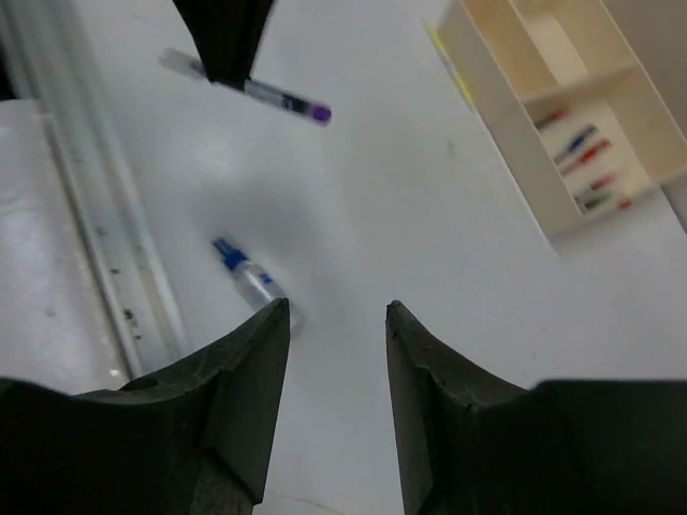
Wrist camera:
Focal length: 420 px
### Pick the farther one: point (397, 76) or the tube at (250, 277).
Point (397, 76) is more distant.

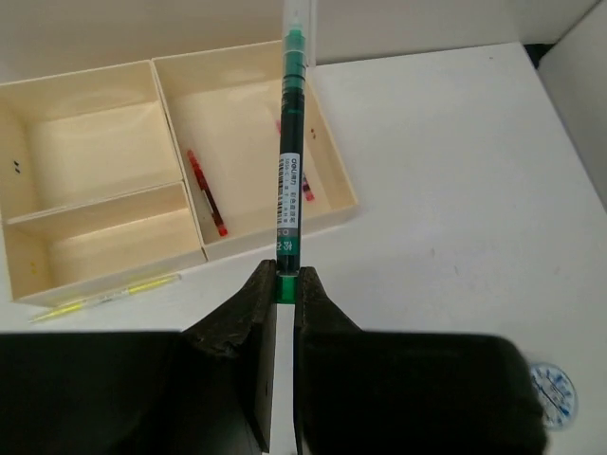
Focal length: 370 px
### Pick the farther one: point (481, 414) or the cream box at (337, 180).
The cream box at (337, 180) is more distant.

